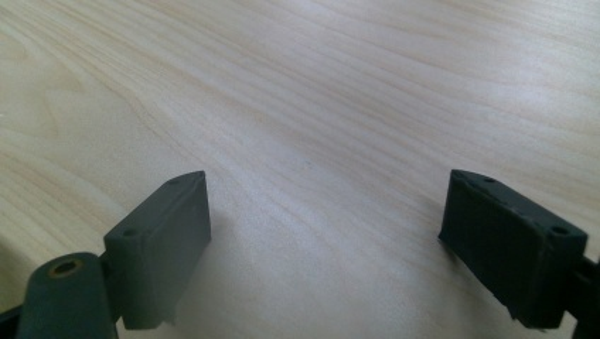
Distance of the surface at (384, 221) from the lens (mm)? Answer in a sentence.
From the lens, the surface at (384, 221) is about 104 millimeters away.
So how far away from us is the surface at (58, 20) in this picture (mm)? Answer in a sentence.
Looking through the camera, the surface at (58, 20) is about 157 millimeters away.
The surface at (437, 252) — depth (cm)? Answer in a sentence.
The z-distance from the camera to the surface at (437, 252) is 9.9 centimeters.
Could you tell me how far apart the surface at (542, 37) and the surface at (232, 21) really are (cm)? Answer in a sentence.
A string stretched from the surface at (542, 37) to the surface at (232, 21) would measure 15.3 centimeters.
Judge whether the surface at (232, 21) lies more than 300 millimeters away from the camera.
no
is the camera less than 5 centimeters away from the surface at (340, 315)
no
